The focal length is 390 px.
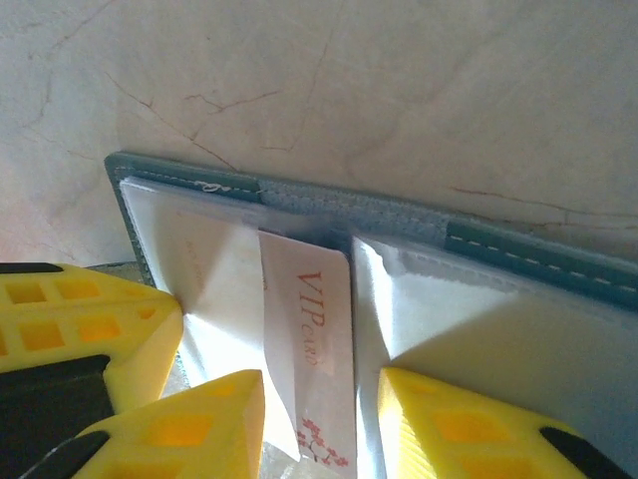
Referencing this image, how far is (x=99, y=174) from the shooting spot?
0.127m

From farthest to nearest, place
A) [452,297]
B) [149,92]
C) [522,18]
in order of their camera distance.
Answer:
[149,92]
[452,297]
[522,18]

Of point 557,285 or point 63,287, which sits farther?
point 63,287

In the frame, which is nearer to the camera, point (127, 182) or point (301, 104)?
point (301, 104)

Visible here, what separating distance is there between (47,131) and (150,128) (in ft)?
0.183

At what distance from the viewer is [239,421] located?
0.068 meters

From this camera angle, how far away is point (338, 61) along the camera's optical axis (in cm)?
6.8

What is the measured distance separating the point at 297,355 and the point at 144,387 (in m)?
0.041

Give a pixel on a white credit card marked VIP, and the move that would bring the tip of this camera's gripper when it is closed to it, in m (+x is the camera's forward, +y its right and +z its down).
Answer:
[314,330], offset (0.003, -0.001, -0.013)

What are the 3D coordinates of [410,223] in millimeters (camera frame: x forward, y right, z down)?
(74, 18, -3)

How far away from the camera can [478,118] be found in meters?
0.061

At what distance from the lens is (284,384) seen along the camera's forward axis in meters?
0.113

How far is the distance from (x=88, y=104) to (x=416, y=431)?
11.8 cm

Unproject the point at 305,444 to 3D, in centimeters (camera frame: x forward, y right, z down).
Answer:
(12.2, -0.3, 6.4)

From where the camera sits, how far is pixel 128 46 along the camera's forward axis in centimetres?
9.2

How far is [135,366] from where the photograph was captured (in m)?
0.097

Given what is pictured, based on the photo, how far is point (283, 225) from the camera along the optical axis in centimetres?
8.7

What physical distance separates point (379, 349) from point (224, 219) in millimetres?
48
